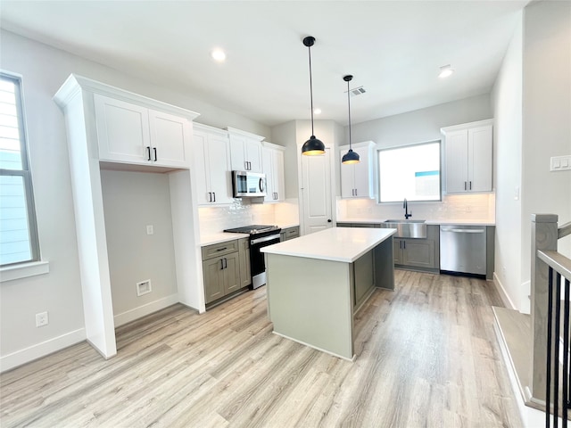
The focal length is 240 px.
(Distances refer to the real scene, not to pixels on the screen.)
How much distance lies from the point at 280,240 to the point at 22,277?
10.5 ft

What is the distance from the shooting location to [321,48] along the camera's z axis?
8.52 feet

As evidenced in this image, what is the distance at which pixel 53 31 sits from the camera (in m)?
2.16

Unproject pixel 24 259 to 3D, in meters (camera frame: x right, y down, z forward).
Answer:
(-2.46, 0.43, 2.25)

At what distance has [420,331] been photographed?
96.4 inches

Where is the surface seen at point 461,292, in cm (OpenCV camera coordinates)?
(248, 110, 335)

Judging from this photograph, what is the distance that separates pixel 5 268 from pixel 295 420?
2.72 meters

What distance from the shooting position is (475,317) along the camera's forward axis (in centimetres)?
265

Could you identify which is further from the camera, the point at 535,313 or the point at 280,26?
the point at 280,26

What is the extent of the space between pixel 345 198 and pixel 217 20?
3.86 meters

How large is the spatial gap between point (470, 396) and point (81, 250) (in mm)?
3595

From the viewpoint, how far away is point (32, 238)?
2279 millimetres

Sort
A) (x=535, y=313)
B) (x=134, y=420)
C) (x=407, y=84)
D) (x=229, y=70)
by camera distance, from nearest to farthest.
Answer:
(x=535, y=313), (x=134, y=420), (x=229, y=70), (x=407, y=84)

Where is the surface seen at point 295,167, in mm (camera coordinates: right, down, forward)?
(212, -969, 4926)

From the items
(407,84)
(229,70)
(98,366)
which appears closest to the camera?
(98,366)

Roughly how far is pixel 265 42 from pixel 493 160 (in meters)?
3.77

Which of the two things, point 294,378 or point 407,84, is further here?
point 407,84

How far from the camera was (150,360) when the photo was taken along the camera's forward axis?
7.19ft

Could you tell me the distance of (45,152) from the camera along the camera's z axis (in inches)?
91.6

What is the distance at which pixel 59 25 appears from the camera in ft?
6.87

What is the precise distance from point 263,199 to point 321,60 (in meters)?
2.39

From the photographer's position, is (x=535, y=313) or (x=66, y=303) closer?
(x=535, y=313)

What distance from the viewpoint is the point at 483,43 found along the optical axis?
262cm
